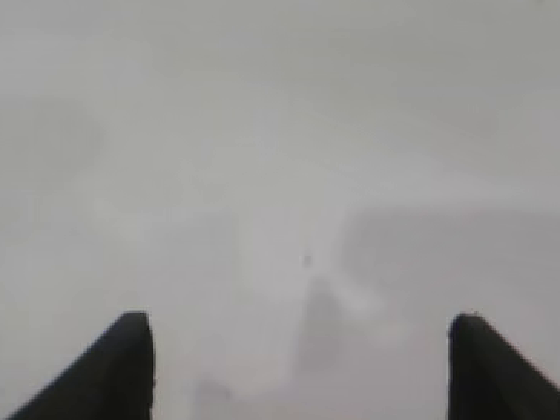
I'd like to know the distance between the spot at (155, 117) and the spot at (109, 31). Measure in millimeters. 40
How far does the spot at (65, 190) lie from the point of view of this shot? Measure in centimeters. 28.4
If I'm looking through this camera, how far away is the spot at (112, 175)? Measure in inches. 11.1
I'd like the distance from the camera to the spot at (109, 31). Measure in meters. 0.294
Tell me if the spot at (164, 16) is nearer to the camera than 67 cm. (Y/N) Y
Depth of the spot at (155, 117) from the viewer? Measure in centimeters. 28.3
